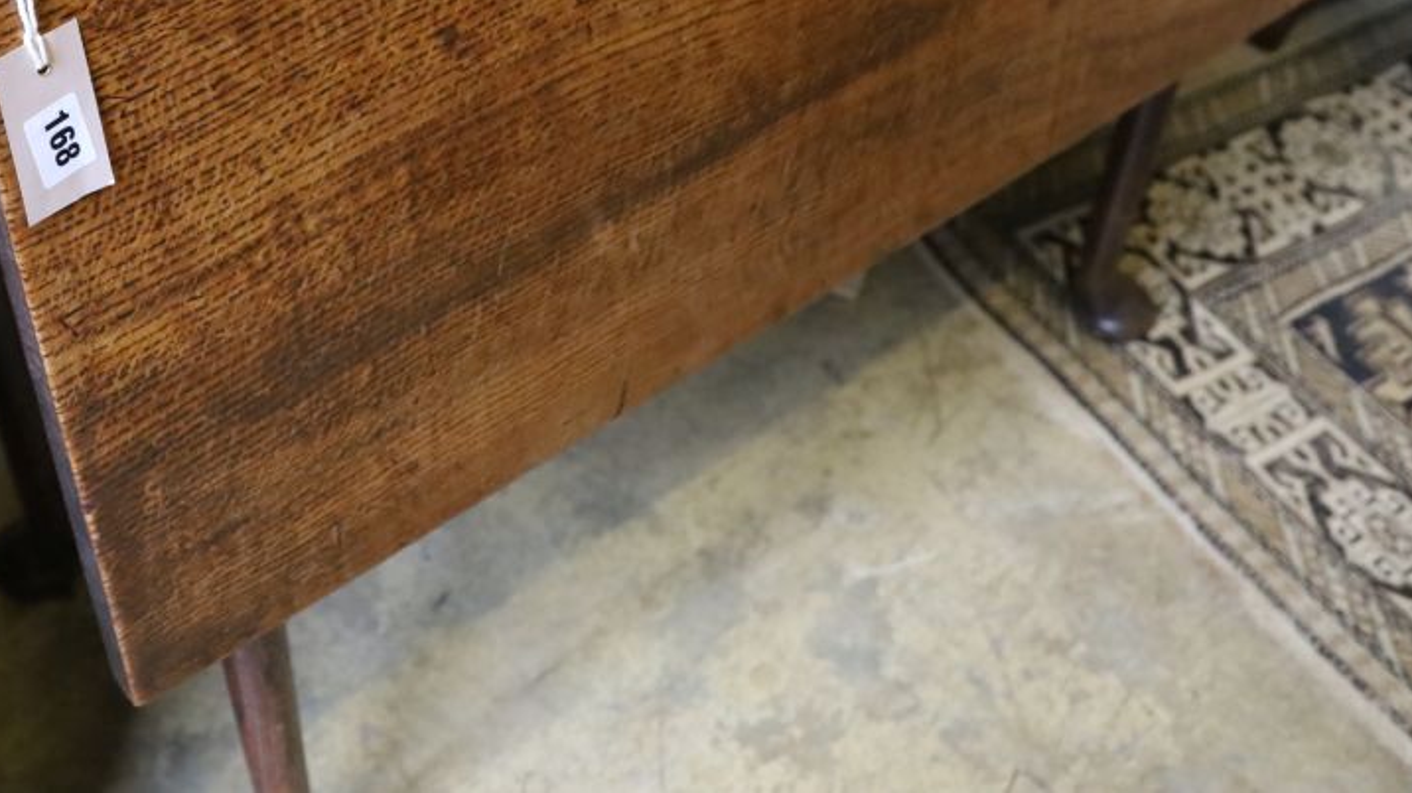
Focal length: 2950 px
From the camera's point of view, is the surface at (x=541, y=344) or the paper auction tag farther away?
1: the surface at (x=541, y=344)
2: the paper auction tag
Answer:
1
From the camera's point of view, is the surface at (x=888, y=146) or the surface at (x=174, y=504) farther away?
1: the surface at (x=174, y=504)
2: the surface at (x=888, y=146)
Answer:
2
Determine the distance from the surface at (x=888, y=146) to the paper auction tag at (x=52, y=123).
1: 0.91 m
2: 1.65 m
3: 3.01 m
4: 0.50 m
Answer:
4
